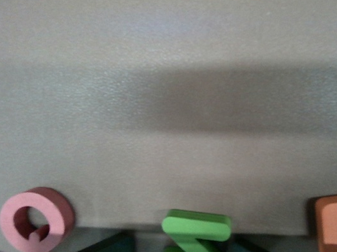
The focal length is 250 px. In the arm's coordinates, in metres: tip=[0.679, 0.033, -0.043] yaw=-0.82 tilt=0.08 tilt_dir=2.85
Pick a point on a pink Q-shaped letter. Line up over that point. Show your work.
Pink Q-shaped letter: at (36, 219)
Where the gripper would land: (186, 229)
Error right in the image ≈ -0.072 m
Error up in the image ≈ 0.026 m
Image right, in the arm's axes = (cos(yaw), sin(yaw)) = (cos(-0.82), sin(-0.82)) = (0.682, -0.731)
Image up, in the arm's axes = (-sin(yaw), cos(yaw)) = (0.731, 0.682)
Move = error right × image right + error up × image up = -0.072 × (0.682, -0.731) + 0.026 × (0.731, 0.682) = (-0.030, 0.070) m
New position = tip + move = (0.679, 0.033) + (-0.030, 0.070) = (0.649, 0.103) m
Distance to move = √((-0.030)² + 0.070²) = 0.076 m
Lined up before moving (within 0.02 m)? 0.076 ≥ 0.02, so no
